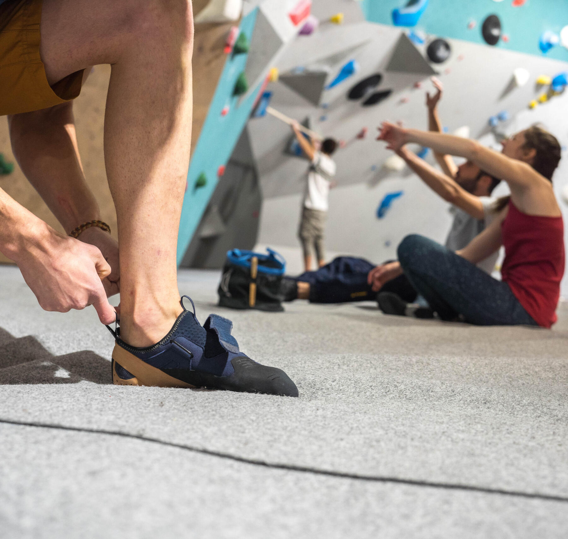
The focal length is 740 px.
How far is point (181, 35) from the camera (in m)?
1.065
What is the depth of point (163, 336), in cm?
104.9
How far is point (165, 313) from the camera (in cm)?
105.5
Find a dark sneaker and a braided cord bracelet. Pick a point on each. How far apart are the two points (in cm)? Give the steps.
Dark sneaker: at (197, 360), depth ≈ 104.7 cm
Braided cord bracelet: at (89, 225), depth ≈ 111.0 cm
Difference across the image ≈ 25.8 cm
Depth difference = 111.0 - 104.7 = 6.3 cm
Distance = sqrt(difference across the image^2 + depth difference^2) = sqrt(25.8^2 + 6.3^2) = 26.6 cm
